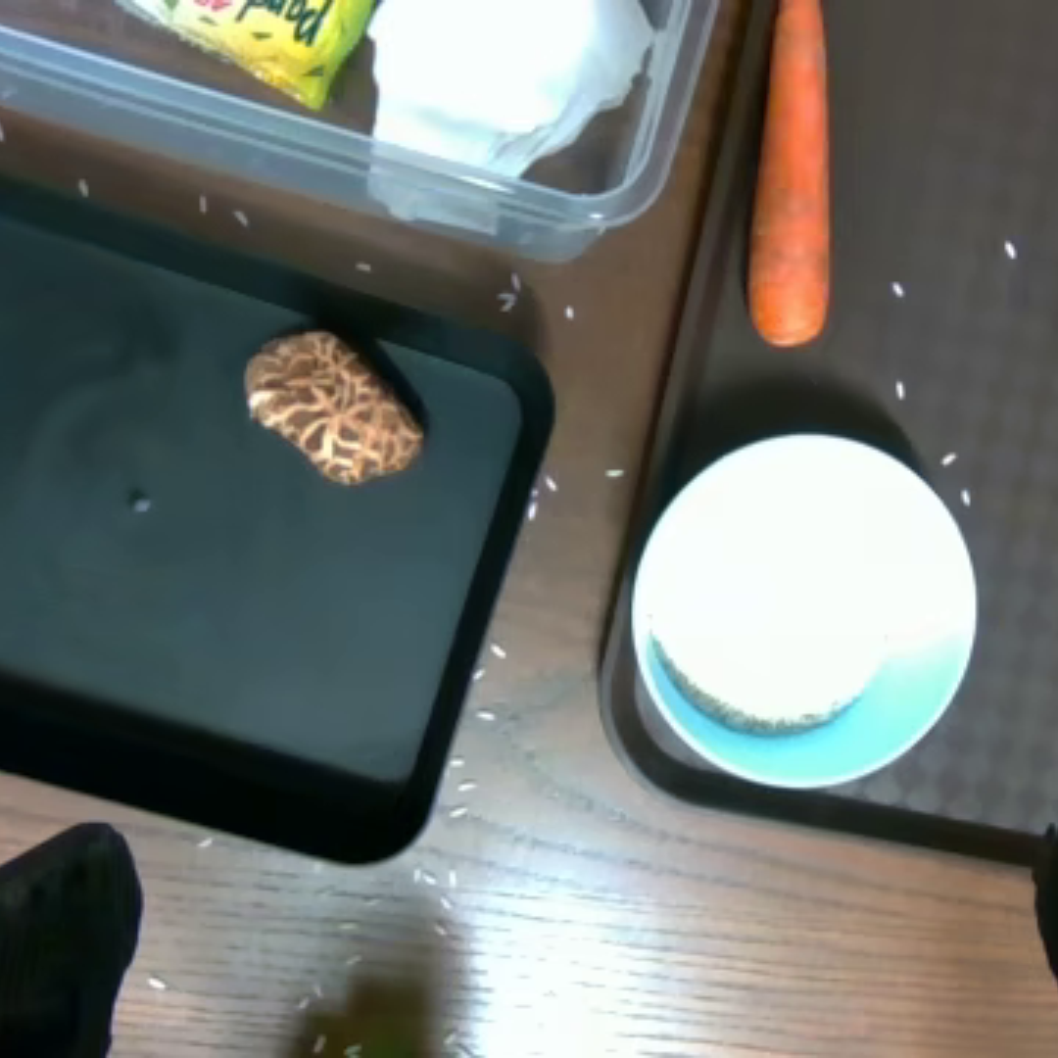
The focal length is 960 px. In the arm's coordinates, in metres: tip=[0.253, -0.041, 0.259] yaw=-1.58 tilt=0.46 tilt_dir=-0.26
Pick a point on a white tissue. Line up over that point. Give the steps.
White tissue: at (501, 72)
Spot straight below the gripper: (502, 609)
Error right in the image ~ -0.003 m
Error up in the image ~ 0.189 m
Image right, in the arm's axes = (cos(yaw), sin(yaw)) = (cos(-1.58), sin(-1.58)) = (-0.009, -1.000)
Image up, in the arm's axes = (-sin(yaw), cos(yaw)) = (1.000, -0.009)
Move = error right * image right + error up * image up = -0.003 * (-0.009, -1.000) + 0.189 * (1.000, -0.009) = (0.189, 0.001) m
Target = tip + move = (0.253, -0.041) + (0.189, 0.001) = (0.442, -0.040) m
Distance to move = sqrt(0.189**2 + 0.001**2) = 0.189 m
Already lined up (within 0.02 m)? 0.189 >= 0.02, so no
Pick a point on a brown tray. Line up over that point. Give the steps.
Brown tray: at (1035, 119)
Spot straight below the gripper: (502, 609)
Error right in the image ~ 0.207 m
Error up in the image ~ 0.193 m
Image right, in the arm's axes = (cos(yaw), sin(yaw)) = (cos(-1.58), sin(-1.58)) = (-0.009, -1.000)
Image up, in the arm's axes = (-sin(yaw), cos(yaw)) = (1.000, -0.009)
Move = error right * image right + error up * image up = 0.207 * (-0.009, -1.000) + 0.193 * (1.000, -0.009) = (0.191, -0.209) m
Target = tip + move = (0.253, -0.041) + (0.191, -0.209) = (0.444, -0.250) m
Distance to move = sqrt(0.191**2 + (-0.209)**2) = 0.283 m
Already lined up (within 0.02 m)? 0.283 >= 0.02, so no
